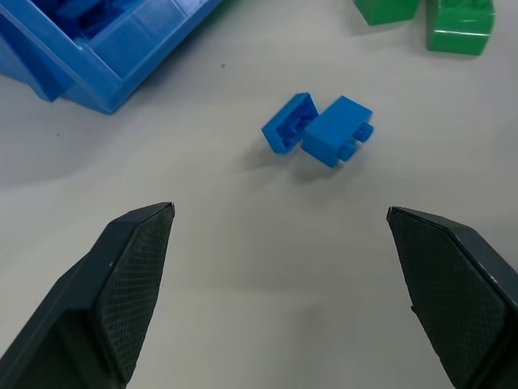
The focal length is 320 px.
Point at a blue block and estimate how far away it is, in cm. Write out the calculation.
Location: (283, 131)
Opposite edges: (280, 111), (303, 134)
Size in pixels = sqrt((303 - 280)^2 + (134 - 111)^2) = 33 px
Actual size: about 1.6 cm
Distance = focal length * actual size / size in pixels = 320 * 1.6 / 33 = 15.5 cm
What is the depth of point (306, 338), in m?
0.109
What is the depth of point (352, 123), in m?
0.147
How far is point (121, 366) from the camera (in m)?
0.064
